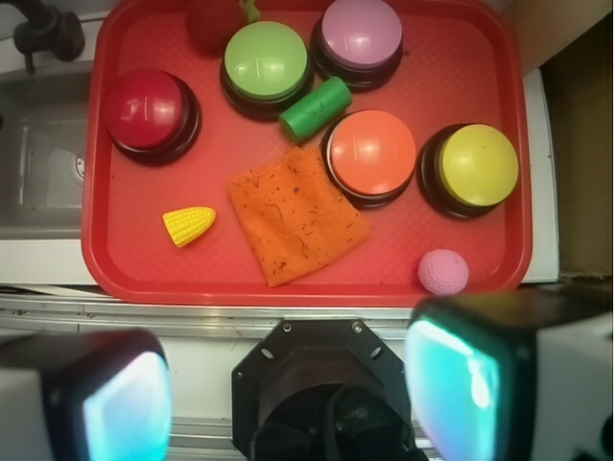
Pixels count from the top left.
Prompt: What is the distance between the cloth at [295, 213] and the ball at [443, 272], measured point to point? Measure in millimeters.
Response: 135 mm.

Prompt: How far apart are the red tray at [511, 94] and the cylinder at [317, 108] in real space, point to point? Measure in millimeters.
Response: 199 mm.

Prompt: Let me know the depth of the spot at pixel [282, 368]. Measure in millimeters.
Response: 252 mm.

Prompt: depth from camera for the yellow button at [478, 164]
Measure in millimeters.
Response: 260 mm.

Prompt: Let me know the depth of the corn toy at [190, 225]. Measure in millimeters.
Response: 262 mm.

